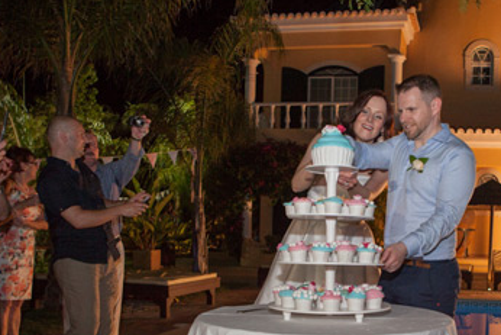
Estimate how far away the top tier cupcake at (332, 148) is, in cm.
329.7
